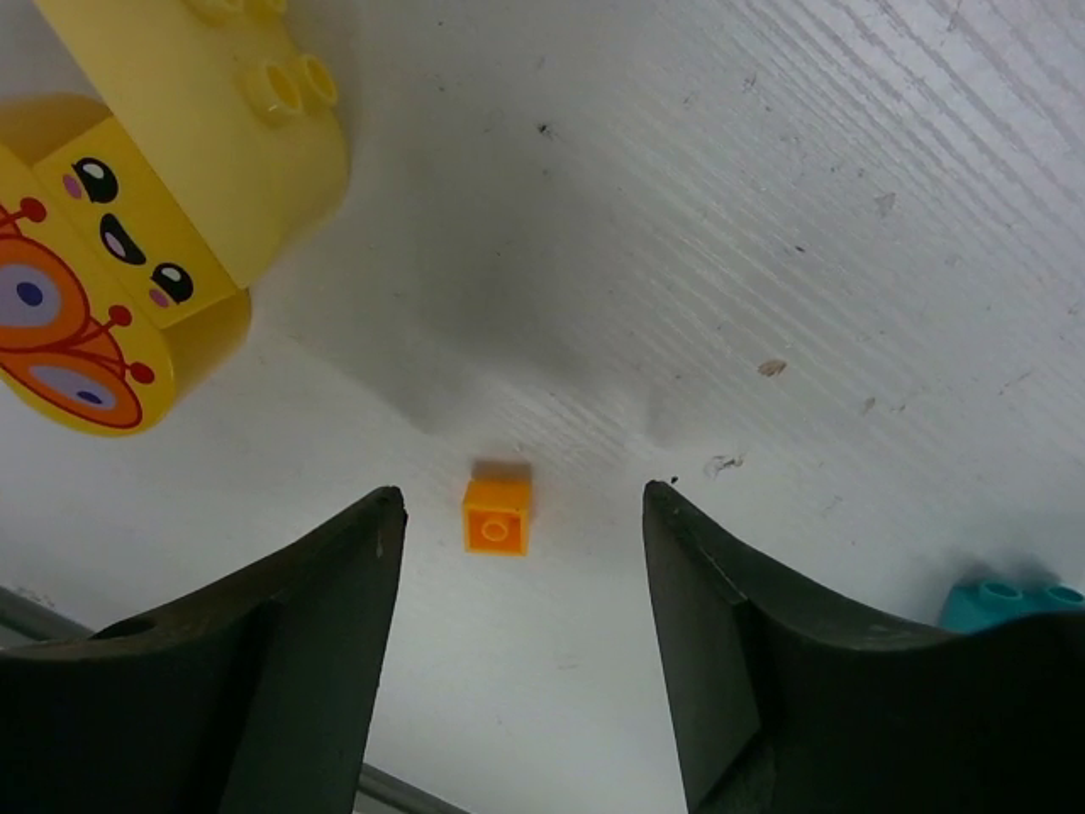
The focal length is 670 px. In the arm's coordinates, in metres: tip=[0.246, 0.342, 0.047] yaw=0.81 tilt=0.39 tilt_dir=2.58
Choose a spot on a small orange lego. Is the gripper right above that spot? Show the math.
Small orange lego: pixel (495, 504)
Going straight down, the gripper lands at: (530, 451)
Error right in the picture: about -0.009 m
Error up in the picture: about -0.010 m
Picture right, in the arm's axes = (cos(yaw), sin(yaw)) = (cos(0.81), sin(0.81)) = (0.689, 0.724)
Picture up, in the arm's axes = (-sin(yaw), cos(yaw)) = (-0.724, 0.689)
Move = error right * picture right + error up * picture up = -0.009 * (0.689, 0.724) + (-0.010) * (-0.724, 0.689) = (0.001, -0.013) m
Goal = tip + move = (0.246, 0.342) + (0.001, -0.013) = (0.247, 0.329) m
Length of the move = sqrt(0.001^2 + (-0.013)^2) = 0.013 m
Lined up (within 0.02 m)? 0.013 < 0.02, so yes
